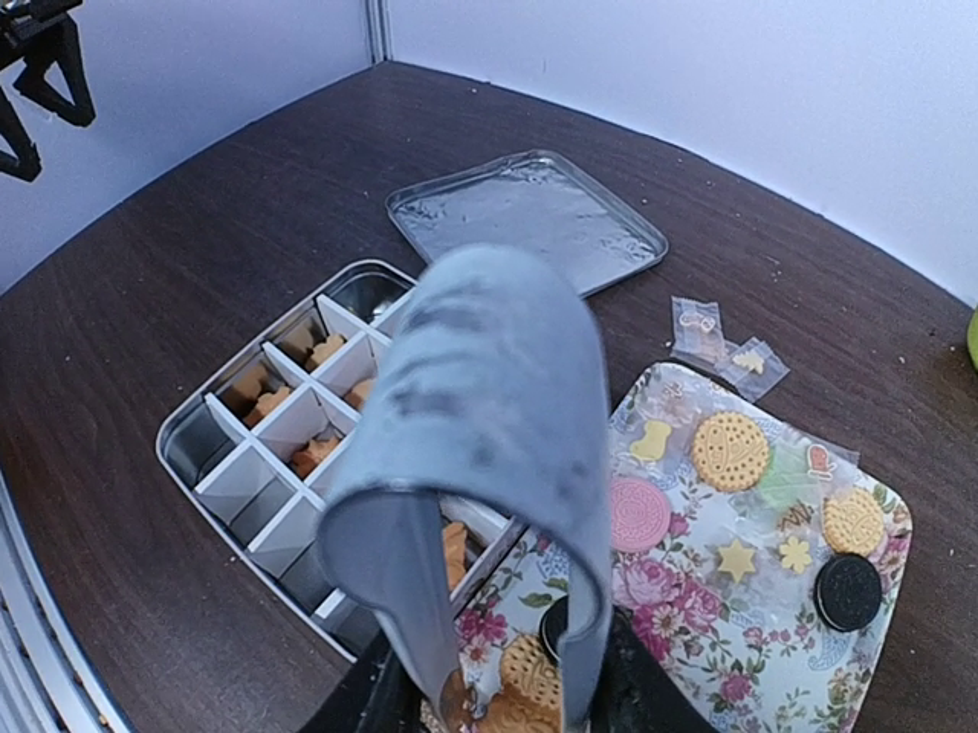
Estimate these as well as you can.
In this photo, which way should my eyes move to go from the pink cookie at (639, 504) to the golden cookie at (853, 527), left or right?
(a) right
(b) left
(a)
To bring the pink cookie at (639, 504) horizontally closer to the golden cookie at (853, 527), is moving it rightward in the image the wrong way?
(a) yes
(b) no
(b)
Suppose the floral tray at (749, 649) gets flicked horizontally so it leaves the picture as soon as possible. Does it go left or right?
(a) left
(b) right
(b)
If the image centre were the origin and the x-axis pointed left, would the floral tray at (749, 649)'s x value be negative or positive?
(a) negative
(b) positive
(a)
